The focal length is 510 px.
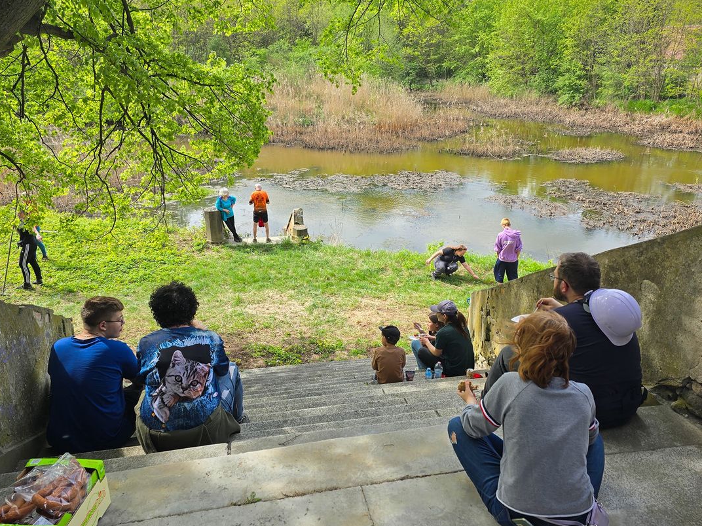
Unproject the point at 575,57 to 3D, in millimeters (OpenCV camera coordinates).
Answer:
(17183, -15757, 39537)

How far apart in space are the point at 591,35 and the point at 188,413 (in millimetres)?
43410

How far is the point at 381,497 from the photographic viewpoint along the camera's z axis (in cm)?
245

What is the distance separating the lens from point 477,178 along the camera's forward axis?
71.6ft

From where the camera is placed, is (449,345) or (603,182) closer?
(449,345)

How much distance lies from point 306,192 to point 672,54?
2935cm

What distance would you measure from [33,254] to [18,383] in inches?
274

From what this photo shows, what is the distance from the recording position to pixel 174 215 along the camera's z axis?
16.0 m

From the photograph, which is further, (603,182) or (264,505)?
(603,182)

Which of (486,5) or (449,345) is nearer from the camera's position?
(449,345)

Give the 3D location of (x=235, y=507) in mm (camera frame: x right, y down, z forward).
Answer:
(-541, 1143, 2384)

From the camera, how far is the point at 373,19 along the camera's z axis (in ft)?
27.6

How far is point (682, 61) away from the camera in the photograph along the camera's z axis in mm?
33400

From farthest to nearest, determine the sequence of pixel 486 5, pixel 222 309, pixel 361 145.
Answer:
1. pixel 486 5
2. pixel 361 145
3. pixel 222 309

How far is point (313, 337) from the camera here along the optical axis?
812 centimetres

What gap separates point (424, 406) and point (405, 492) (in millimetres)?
1775

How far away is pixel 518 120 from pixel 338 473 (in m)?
36.2

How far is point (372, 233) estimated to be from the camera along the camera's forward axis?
15.0 m

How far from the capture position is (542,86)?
4075 cm

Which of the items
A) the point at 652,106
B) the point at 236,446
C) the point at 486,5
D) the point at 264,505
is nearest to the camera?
the point at 264,505

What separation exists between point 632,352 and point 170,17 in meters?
7.39

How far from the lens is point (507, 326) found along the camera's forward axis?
3.27m

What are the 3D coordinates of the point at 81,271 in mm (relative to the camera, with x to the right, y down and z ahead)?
(-5424, 165, 10124)
